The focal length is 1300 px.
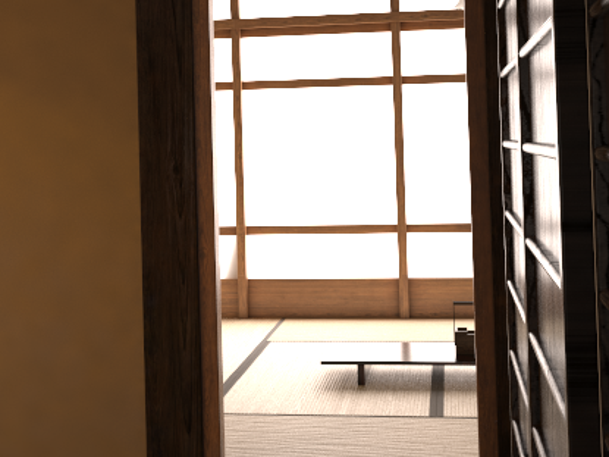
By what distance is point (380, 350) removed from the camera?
693cm

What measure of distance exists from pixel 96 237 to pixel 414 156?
844 centimetres

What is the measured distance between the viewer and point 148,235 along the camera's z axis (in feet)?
15.7

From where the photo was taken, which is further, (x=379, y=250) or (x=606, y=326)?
(x=379, y=250)

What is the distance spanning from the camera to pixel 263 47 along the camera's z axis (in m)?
13.1

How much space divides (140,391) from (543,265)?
9.39 feet

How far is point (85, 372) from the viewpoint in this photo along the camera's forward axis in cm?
487

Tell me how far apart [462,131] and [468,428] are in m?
7.64

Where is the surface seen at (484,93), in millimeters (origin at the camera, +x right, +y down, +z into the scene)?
(635, -479, 4639)

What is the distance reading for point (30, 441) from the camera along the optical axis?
4.91 m

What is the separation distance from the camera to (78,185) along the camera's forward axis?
15.8 ft

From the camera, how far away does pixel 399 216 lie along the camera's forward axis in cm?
887

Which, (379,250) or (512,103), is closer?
(512,103)

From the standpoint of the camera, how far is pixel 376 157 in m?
13.0

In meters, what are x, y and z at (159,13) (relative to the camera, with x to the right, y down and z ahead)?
(-0.53, -0.79, 4.73)

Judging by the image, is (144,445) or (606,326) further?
(144,445)

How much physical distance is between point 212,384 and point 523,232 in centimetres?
227

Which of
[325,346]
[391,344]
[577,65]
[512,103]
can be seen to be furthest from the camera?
[325,346]

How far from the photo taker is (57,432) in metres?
4.90

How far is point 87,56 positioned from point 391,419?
84.5 inches

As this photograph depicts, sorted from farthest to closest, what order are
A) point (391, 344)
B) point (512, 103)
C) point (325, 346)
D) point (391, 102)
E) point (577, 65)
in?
point (391, 102) > point (325, 346) > point (391, 344) > point (512, 103) > point (577, 65)

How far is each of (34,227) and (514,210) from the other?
6.75 feet

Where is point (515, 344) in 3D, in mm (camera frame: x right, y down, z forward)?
(581, 316, 3719)
